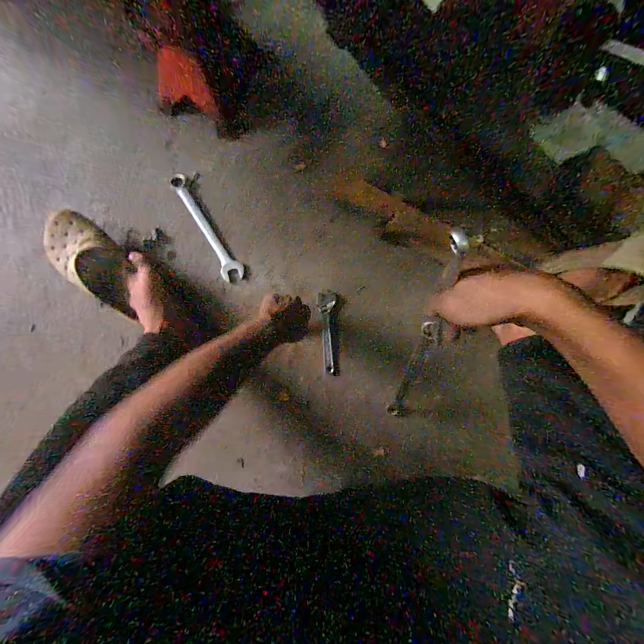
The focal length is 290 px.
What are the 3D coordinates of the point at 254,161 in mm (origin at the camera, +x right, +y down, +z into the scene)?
(-124, -295, 529)

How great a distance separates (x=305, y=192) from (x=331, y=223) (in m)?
0.075

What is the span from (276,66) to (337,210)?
0.792 feet

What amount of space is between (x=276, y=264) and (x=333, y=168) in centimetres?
19.7

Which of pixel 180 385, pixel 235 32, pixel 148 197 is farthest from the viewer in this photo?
pixel 148 197

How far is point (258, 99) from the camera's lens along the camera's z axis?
492 mm

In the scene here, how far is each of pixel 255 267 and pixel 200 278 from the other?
11.0cm

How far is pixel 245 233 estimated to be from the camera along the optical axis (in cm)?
55.9

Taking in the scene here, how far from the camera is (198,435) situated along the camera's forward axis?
0.262 m

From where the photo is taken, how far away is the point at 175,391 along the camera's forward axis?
0.256 meters

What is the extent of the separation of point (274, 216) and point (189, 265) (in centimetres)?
19.4

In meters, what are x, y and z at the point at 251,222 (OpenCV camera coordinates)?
(-0.136, -0.191, 0.554)

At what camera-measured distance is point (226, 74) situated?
480mm

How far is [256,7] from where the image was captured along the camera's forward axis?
17.24 inches

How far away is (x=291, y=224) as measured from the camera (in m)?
0.545

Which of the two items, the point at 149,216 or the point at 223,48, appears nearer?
the point at 223,48

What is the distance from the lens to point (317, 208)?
529 mm

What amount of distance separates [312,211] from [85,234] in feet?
1.336

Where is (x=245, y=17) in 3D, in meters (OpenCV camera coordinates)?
(-0.119, -0.472, 0.446)

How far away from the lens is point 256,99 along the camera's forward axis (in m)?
0.492

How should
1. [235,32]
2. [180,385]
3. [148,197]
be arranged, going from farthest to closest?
[148,197] → [235,32] → [180,385]

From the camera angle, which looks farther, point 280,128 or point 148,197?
point 148,197
